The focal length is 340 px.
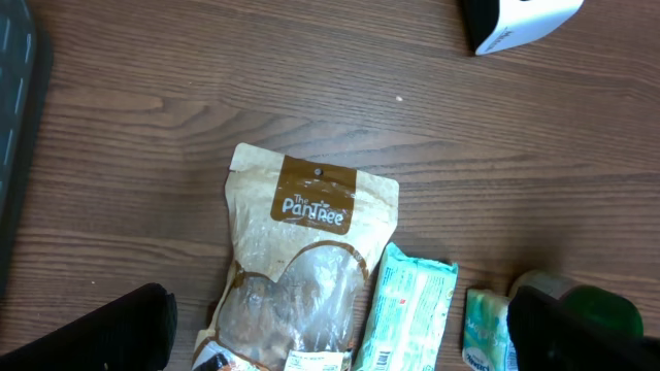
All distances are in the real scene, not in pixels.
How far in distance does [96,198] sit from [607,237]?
0.522 m

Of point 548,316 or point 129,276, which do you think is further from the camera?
point 129,276

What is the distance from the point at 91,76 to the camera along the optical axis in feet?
0.931

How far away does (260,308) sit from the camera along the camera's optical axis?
27.4 cm

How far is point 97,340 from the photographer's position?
67mm

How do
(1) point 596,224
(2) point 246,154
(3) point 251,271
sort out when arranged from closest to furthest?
(3) point 251,271 → (2) point 246,154 → (1) point 596,224

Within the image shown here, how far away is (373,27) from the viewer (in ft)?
1.069

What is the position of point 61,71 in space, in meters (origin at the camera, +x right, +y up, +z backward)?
(-0.228, 0.097, -0.280)

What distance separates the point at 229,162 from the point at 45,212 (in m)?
0.156

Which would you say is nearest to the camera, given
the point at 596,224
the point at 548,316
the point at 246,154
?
the point at 548,316

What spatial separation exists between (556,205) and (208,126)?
0.367 meters

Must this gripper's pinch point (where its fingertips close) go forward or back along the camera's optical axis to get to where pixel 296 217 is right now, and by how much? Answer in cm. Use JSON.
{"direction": "forward", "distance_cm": 18.6}

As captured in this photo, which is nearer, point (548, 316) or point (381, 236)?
point (548, 316)

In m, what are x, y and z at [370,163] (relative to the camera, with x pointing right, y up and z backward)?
(0.038, 0.022, -0.325)

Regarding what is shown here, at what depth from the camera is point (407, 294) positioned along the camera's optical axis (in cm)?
30.4

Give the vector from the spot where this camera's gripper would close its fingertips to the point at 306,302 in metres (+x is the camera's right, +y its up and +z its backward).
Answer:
(-0.020, -0.064, -0.187)

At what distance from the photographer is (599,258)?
14.59 inches

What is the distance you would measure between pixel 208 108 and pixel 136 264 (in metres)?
0.150

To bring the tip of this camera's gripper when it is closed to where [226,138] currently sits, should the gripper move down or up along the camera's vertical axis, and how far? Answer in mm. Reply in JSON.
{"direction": "up", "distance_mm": 77}

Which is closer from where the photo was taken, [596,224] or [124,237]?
[124,237]

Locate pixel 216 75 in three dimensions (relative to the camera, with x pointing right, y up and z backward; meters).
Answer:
(-0.104, 0.100, -0.301)

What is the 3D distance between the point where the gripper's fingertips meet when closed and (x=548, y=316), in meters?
0.054

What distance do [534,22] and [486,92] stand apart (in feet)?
0.238

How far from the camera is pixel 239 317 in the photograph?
275 millimetres

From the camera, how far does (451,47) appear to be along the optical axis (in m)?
0.339

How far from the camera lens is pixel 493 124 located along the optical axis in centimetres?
34.7

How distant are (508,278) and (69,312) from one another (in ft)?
1.364
